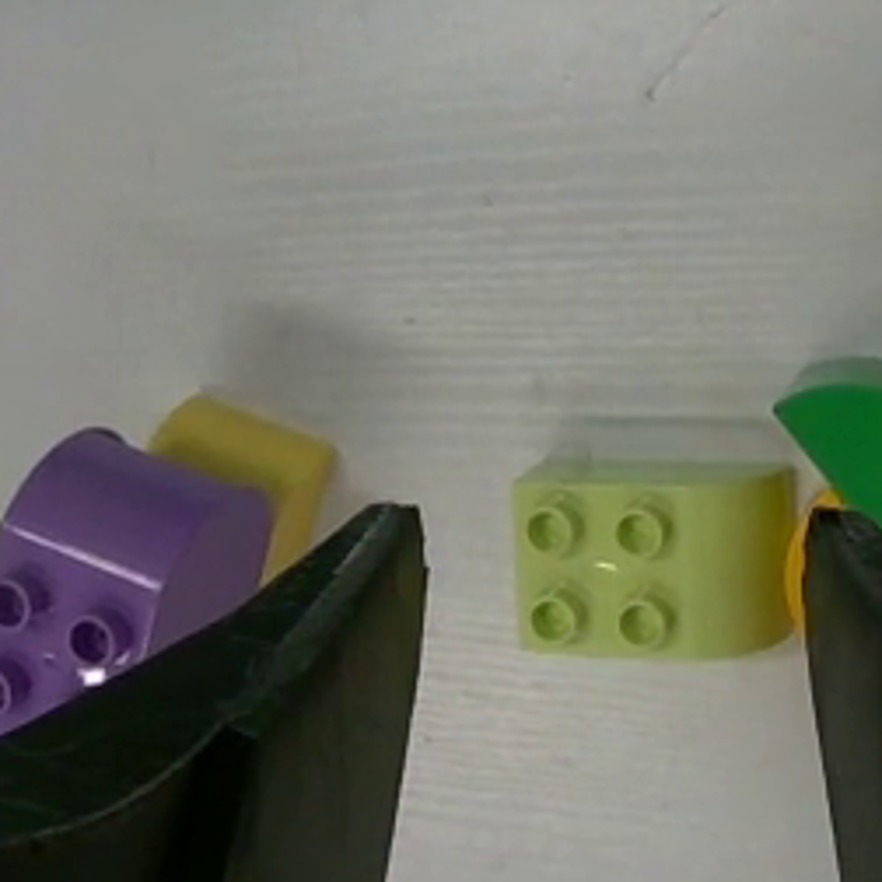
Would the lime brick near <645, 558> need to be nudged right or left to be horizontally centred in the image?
left
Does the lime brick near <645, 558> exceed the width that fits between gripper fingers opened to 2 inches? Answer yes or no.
no
